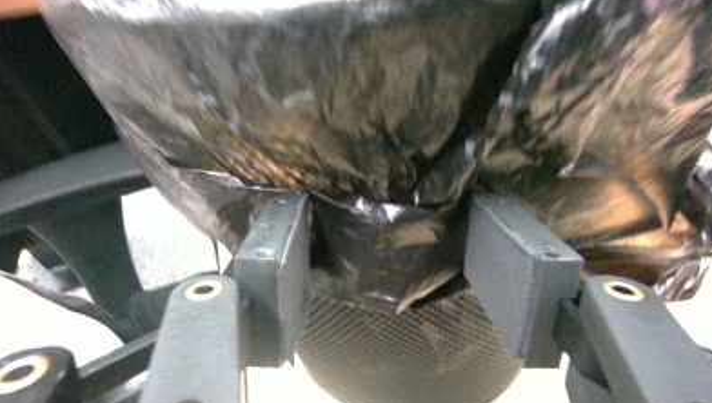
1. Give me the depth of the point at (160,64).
0.087 m
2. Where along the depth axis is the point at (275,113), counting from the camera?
0.087 m
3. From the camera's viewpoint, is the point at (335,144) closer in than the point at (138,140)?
yes
